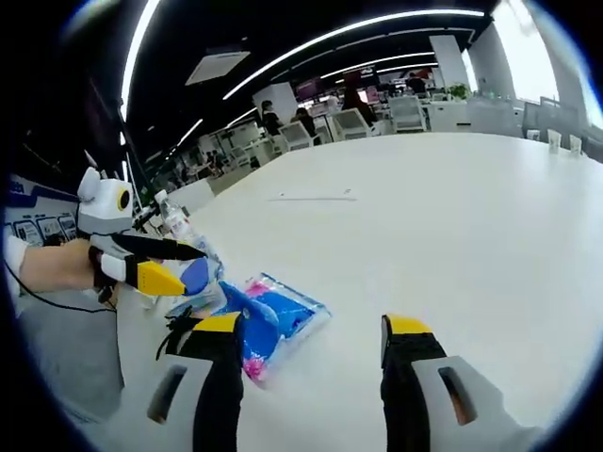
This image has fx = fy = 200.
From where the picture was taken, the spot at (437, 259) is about 19.7 centimetres away.
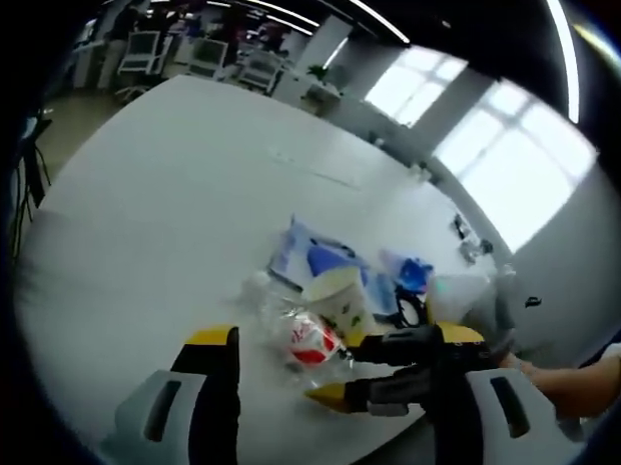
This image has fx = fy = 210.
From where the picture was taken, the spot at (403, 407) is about 10.8 centimetres away.
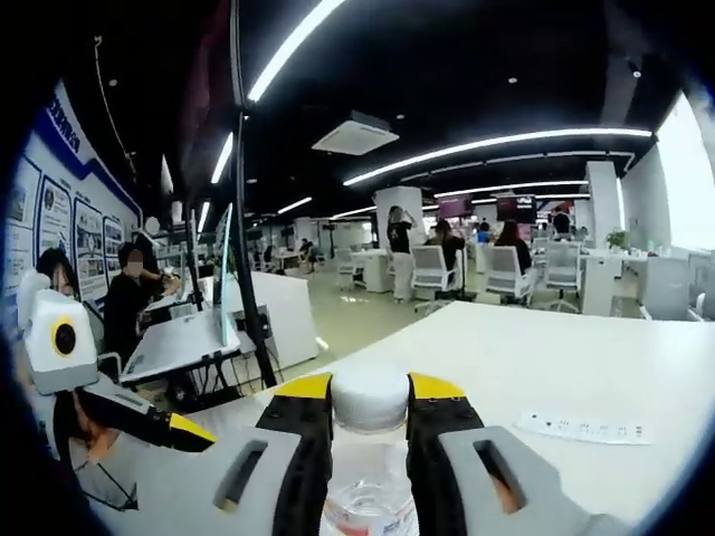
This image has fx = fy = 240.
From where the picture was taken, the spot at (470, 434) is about 5.3 centimetres away.
